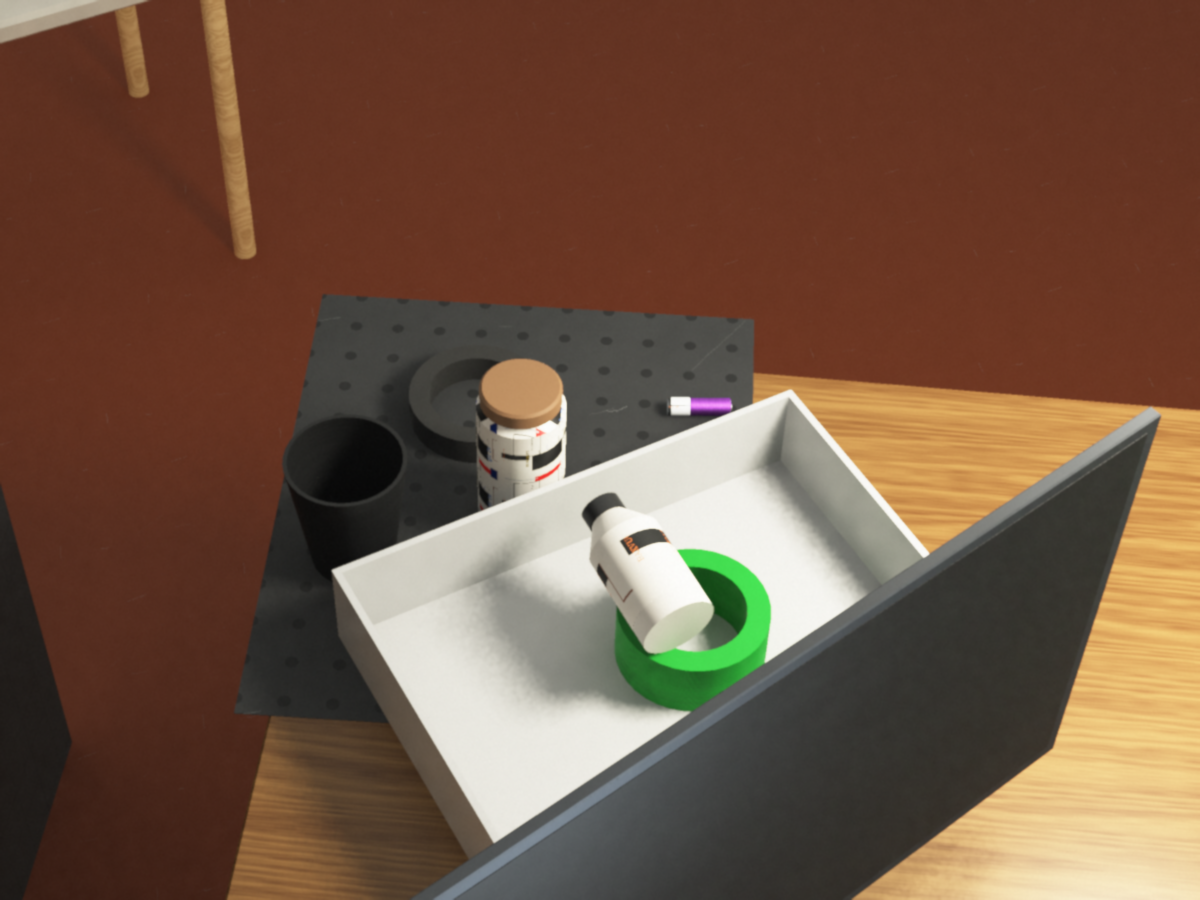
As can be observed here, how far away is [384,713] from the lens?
147.8 cm

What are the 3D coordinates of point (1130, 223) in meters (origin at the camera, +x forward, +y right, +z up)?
(2.842, 0.716, 0.306)

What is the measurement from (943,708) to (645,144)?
1.832 metres

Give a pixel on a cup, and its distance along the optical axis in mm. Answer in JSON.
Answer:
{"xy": [346, 475], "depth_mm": 1563}

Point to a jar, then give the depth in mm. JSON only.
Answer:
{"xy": [519, 431], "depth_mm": 1495}

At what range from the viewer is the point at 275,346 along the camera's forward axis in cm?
264.1

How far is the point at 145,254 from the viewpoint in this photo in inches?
108.22

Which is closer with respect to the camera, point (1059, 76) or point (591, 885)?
point (591, 885)

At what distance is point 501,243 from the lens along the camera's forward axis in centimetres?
278.2

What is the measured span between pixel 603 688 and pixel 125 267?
4.723 ft

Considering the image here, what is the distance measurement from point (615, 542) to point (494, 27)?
1795 mm

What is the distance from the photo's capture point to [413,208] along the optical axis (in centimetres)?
282.4

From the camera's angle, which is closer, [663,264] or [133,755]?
[133,755]

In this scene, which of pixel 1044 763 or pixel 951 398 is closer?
pixel 1044 763

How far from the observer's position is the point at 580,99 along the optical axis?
2.991 meters

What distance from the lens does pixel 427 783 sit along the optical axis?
56.47 inches

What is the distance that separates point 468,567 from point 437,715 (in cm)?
11.9

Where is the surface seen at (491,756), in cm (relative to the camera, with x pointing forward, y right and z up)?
(145.4, -7.5, -21.2)

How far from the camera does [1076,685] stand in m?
1.513
